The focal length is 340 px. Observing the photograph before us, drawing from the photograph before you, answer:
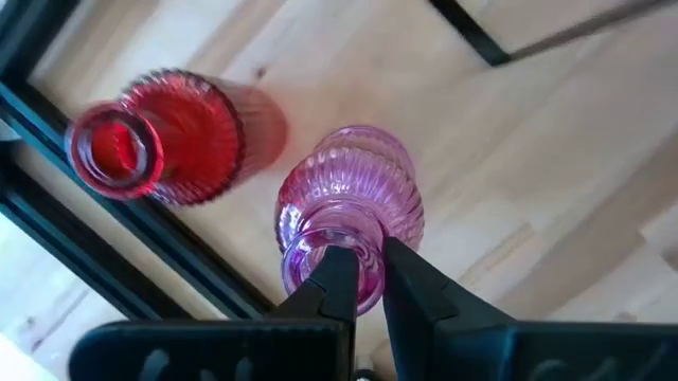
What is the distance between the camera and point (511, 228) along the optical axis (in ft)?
0.763

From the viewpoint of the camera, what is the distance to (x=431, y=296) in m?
0.069

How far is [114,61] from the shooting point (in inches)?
8.78

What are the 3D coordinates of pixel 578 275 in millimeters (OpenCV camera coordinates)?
(166, 57, 237)

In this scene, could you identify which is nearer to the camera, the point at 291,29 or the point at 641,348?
the point at 641,348

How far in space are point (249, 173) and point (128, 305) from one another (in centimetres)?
16.2

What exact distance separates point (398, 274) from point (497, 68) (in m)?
0.179

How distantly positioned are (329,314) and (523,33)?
218 mm

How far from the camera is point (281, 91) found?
8.72 inches

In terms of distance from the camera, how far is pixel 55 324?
0.270m

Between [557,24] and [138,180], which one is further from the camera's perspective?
[557,24]

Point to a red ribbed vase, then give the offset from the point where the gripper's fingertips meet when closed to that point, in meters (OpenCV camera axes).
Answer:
(159, 135), offset (-0.067, -0.037, -0.002)

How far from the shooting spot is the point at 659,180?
220 mm

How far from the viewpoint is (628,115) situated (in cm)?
21.2

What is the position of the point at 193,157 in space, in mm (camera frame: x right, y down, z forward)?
(-56, -14, 129)

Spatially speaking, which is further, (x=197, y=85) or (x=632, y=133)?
(x=632, y=133)

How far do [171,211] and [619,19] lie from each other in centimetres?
31.1

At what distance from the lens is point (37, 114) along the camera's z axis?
0.712 ft
